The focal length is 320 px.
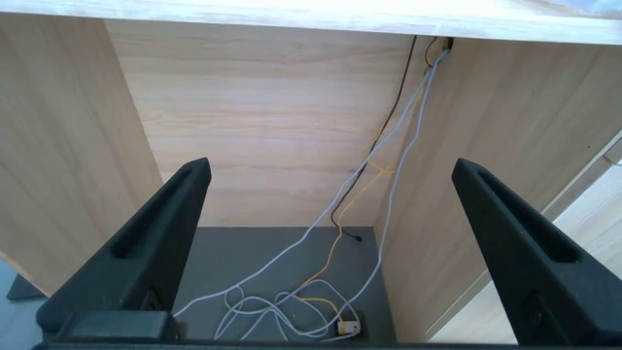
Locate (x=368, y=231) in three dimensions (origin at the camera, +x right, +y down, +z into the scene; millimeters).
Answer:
(217, 165, 1189)

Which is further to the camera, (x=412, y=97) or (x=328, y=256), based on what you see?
(x=328, y=256)

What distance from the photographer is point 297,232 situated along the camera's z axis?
116.6cm

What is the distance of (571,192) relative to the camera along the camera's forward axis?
417 mm

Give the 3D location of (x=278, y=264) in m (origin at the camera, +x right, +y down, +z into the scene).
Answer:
(-0.104, 0.263, 1.096)

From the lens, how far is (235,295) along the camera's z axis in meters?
1.03

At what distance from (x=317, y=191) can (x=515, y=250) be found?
3.158 ft

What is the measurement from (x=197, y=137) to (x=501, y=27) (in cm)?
76.0

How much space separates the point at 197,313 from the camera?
99.2cm

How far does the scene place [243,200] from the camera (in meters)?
1.07

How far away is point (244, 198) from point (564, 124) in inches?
33.56

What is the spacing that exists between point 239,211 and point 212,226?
13.4cm

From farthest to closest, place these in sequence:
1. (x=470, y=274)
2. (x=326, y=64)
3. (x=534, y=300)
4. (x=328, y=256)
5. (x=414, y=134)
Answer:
(x=328, y=256)
(x=414, y=134)
(x=326, y=64)
(x=470, y=274)
(x=534, y=300)

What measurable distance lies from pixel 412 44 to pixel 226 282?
86.4 cm

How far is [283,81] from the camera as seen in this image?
30.16 inches

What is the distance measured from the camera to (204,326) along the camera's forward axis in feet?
3.19

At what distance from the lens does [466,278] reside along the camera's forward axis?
0.63 metres

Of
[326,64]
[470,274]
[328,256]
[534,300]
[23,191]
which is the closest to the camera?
[534,300]

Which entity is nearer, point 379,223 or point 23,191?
point 23,191

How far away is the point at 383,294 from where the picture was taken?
1065 millimetres

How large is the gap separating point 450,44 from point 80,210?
81.1cm

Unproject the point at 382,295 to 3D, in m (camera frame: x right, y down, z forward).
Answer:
(0.238, 0.353, 1.062)

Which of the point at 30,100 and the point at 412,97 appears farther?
the point at 412,97
